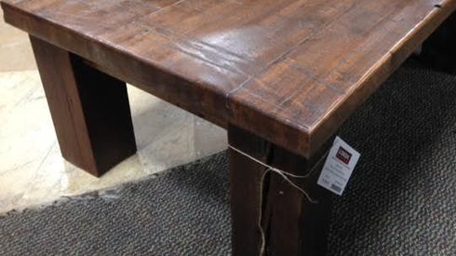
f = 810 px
From this photo, how wide is the white price tag at (338, 167)? In centimetres, please. Leave out the unit.
5

How long would the white price tag at (338, 167) be if I held it up to a ruler? In centimetres, please. Leave out the unit.
8

